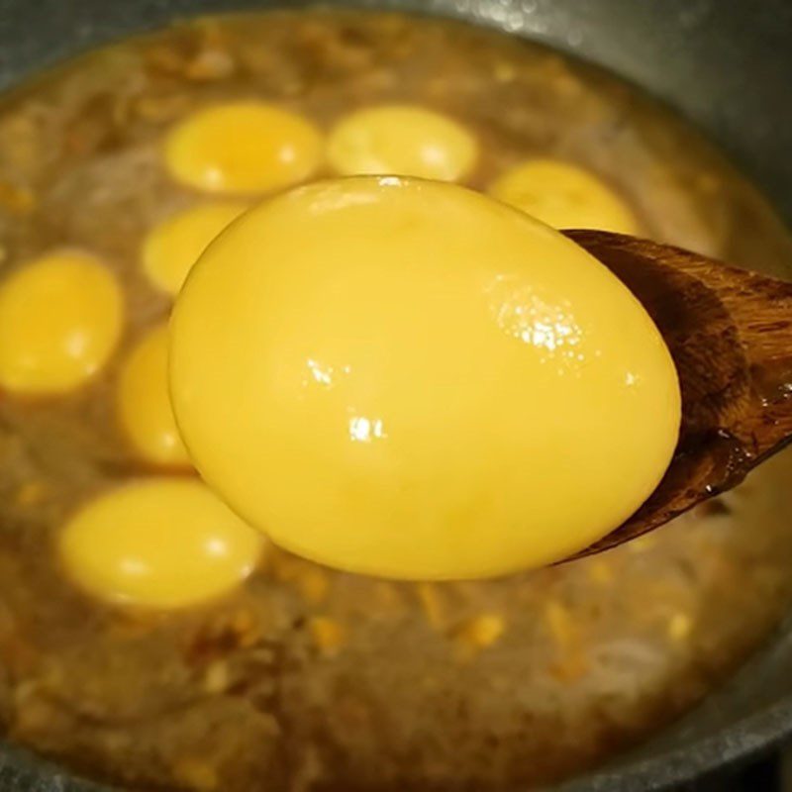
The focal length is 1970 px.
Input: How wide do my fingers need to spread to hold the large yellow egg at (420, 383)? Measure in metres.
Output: Looks like 0.042 m.
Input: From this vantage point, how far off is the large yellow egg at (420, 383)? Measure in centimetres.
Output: It's roughly 20.4 cm from the lens.
